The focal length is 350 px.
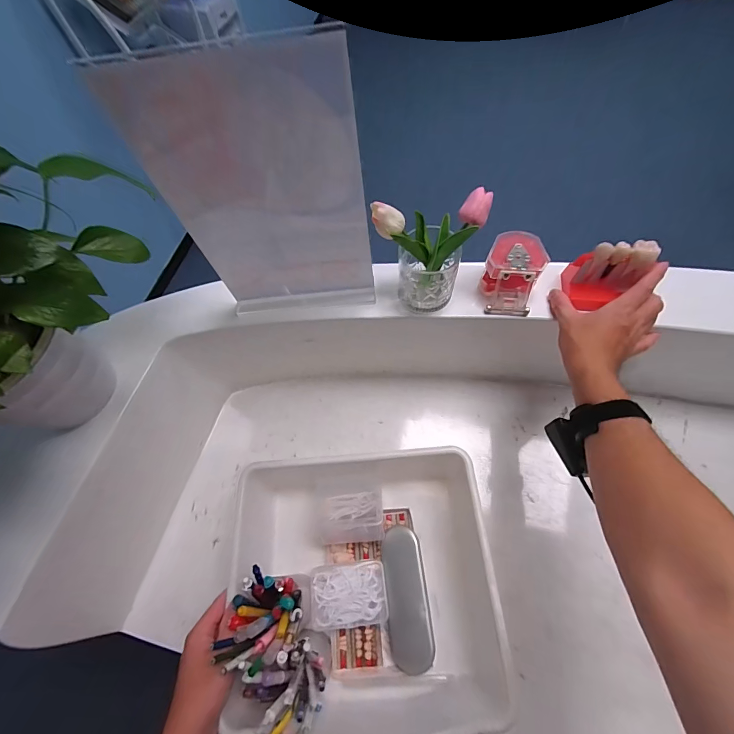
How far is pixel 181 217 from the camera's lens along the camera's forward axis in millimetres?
390

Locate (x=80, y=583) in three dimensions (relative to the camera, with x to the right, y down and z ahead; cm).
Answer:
(-38.8, 29.3, 47.2)

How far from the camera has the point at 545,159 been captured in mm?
2117

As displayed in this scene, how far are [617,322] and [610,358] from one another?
45 millimetres

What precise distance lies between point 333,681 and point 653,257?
2.234ft

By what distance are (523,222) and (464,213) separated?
6.962 feet

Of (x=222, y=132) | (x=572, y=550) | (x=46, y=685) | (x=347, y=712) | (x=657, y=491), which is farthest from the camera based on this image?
(x=46, y=685)

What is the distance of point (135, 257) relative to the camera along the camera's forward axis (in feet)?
1.274

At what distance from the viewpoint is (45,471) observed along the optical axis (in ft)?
1.519

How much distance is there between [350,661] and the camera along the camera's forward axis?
1.581 feet

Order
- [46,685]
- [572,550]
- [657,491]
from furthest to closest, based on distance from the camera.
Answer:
[46,685], [572,550], [657,491]

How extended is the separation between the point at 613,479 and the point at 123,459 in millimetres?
601

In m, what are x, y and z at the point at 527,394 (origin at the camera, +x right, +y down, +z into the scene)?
(0.298, 0.051, 0.644)

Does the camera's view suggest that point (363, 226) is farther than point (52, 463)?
No

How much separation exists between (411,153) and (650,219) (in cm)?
143.3

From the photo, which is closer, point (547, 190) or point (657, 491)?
point (657, 491)

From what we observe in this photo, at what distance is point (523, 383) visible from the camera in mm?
651

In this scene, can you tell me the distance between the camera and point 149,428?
0.528 metres

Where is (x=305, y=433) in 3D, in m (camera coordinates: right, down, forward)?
(-0.114, 0.123, 0.650)

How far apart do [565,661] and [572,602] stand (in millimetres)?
72

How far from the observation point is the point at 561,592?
1.668ft

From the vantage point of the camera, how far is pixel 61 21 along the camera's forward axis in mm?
1159
